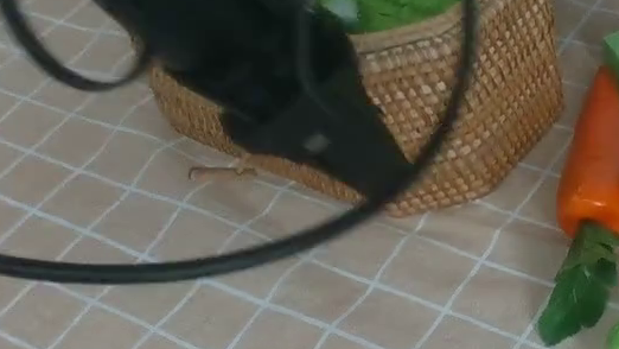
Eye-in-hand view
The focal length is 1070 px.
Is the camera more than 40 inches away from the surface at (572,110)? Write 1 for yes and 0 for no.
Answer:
0
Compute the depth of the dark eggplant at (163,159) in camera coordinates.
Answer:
I can't tell, because I don't see any dark eggplant.
